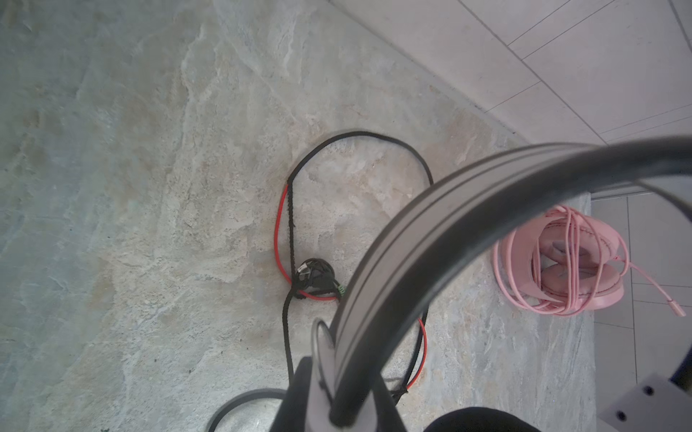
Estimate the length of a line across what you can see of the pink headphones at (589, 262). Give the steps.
True size: about 14.0 cm
Opposite edges: (589, 216), (589, 309)
Size in the image = 309 - 216 = 93 px
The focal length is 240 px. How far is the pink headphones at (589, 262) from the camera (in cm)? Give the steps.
Distance from the camera = focal length * true size / size in the image = 240 * 14.0 / 93 = 36.1 cm
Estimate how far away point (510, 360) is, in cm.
40.2
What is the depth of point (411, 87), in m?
0.345
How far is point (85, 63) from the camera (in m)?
0.184
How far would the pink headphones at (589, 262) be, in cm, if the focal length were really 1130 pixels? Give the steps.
Distance from the camera = focal length * true size / size in the image = 1130 * 14.0 / 93 = 170.1 cm
